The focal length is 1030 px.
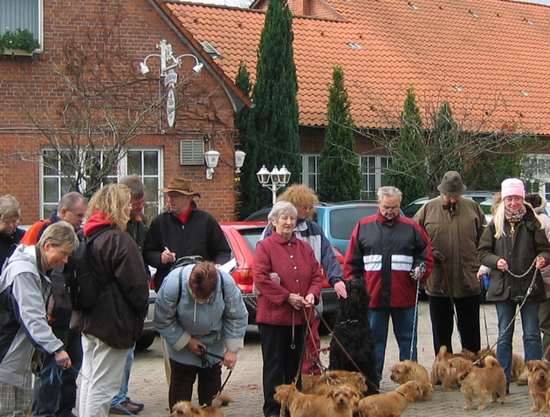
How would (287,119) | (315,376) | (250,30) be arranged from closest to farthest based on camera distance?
(315,376), (287,119), (250,30)

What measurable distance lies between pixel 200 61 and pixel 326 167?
13.5 ft

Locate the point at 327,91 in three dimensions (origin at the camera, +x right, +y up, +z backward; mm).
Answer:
(1298, 2876, -25101)

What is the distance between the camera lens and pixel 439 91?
87.9ft

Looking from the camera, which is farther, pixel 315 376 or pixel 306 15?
pixel 306 15

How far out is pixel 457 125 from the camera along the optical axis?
22997 millimetres

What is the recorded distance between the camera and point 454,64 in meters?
29.3

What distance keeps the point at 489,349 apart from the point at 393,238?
4.26ft

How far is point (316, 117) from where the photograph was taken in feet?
78.9

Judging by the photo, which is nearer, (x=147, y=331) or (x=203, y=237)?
(x=203, y=237)

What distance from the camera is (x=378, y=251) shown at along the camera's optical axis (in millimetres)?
8789

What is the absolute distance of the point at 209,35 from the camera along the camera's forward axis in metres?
25.8

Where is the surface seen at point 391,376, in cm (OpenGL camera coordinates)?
(104, -149, -907)

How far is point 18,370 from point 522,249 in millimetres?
4309

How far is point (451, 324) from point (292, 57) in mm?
13688

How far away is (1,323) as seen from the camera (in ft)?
21.5

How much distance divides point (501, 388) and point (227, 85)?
13.0 metres

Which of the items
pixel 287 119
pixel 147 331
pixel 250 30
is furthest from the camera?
pixel 250 30

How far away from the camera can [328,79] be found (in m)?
25.8

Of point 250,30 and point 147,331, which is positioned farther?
point 250,30

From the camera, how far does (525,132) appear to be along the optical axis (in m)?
25.1

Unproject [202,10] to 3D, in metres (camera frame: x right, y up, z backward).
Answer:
(-1.86, 5.15, -26.90)

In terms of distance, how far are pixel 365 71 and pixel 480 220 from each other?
59.5 ft
